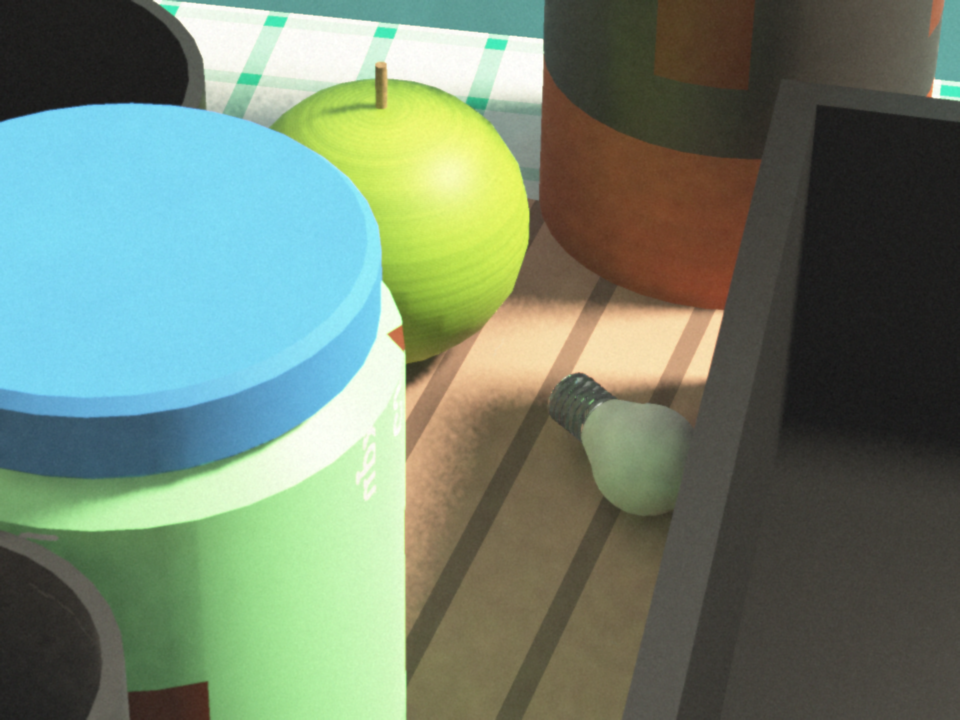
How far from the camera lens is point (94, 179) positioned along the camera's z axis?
466 mm

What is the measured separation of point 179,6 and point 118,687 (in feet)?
1.264

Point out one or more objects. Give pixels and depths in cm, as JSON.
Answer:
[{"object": "bulb", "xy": [625, 444], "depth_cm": 58.8}]

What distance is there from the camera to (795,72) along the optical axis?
0.622 meters

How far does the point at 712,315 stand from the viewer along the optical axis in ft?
2.154

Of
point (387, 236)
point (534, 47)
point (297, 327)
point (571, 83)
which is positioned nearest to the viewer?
point (297, 327)

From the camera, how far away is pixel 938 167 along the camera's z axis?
589 mm

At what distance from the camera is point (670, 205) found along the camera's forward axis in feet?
2.117

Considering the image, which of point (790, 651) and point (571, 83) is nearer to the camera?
point (790, 651)

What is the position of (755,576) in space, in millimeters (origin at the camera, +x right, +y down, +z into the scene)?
(54, 42, 582)

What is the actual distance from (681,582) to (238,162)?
9.7cm

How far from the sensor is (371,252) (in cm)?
45.2

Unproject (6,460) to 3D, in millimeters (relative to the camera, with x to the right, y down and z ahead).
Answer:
(-68, 14, 428)

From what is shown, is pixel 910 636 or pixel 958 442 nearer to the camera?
pixel 910 636

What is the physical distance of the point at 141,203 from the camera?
1.511 feet

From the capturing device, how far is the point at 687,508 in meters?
0.486

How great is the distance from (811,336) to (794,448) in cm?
2.4
